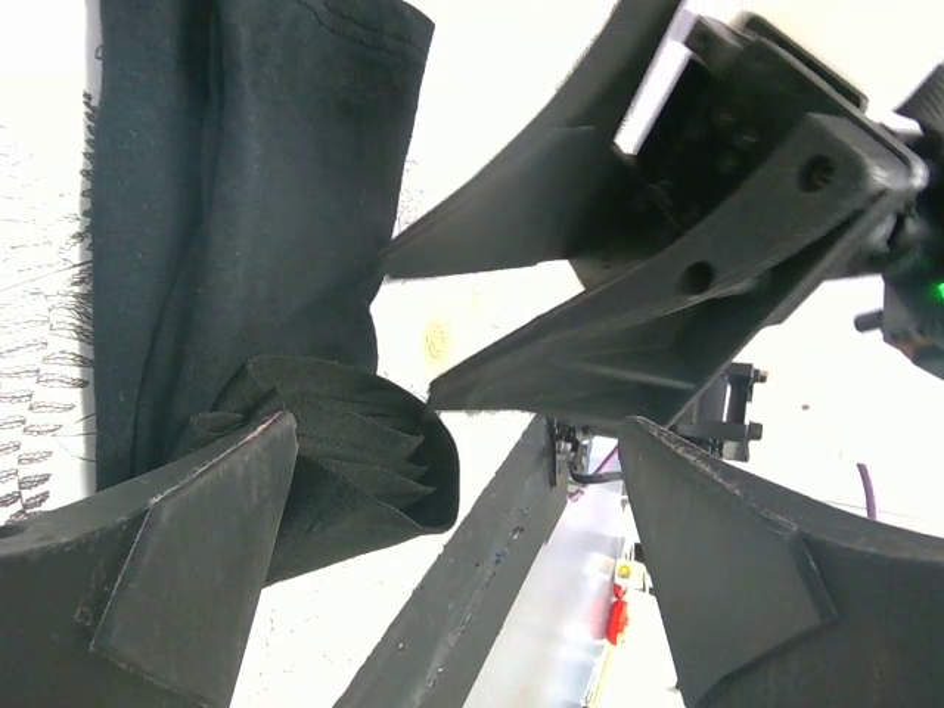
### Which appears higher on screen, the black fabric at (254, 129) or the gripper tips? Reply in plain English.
The black fabric at (254, 129) is higher in the photo.

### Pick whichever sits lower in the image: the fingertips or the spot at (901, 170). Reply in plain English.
In the image, the fingertips appear lower than the spot at (901, 170).

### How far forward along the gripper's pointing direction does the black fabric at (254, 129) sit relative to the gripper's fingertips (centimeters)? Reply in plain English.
Roughly 5.4 centimetres ahead of the tips.

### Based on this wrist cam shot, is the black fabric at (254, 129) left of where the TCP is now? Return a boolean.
True

